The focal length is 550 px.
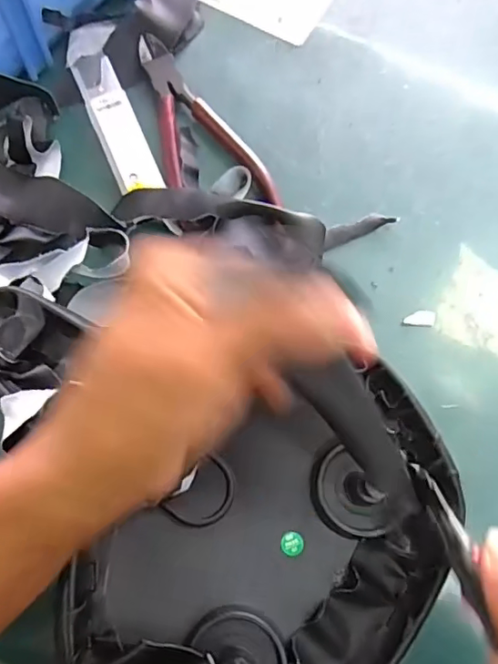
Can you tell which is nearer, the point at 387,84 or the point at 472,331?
the point at 472,331

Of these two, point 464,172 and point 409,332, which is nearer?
point 409,332

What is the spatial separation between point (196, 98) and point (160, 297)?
0.226 meters

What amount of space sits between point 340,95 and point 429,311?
0.497 feet

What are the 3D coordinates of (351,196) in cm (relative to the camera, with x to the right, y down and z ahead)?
(6.1, -8.1, 34.0)

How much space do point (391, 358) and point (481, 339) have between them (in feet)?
0.168

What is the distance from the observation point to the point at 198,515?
0.232 m

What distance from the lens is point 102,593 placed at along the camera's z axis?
0.699ft

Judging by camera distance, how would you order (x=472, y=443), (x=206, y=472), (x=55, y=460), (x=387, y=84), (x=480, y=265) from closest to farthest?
(x=55, y=460) → (x=206, y=472) → (x=472, y=443) → (x=480, y=265) → (x=387, y=84)

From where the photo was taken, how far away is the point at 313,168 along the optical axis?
1.130 feet

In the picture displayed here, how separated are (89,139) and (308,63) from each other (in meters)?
0.149

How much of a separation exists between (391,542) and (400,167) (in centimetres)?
22.6

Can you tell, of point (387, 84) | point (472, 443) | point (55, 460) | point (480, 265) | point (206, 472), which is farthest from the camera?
point (387, 84)

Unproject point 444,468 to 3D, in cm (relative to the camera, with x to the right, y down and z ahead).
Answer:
(8.3, 5.9, 23.9)

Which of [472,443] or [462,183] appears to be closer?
[472,443]

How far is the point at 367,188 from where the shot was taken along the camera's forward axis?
0.343 m

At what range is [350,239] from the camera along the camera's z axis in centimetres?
33.0

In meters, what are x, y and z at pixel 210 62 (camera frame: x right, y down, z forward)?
(-0.026, -0.171, 0.358)

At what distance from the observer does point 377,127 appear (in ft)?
1.169

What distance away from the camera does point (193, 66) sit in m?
0.354

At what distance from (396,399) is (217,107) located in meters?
0.217

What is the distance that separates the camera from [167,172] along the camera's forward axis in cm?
32.4

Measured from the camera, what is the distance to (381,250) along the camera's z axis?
33.0 cm
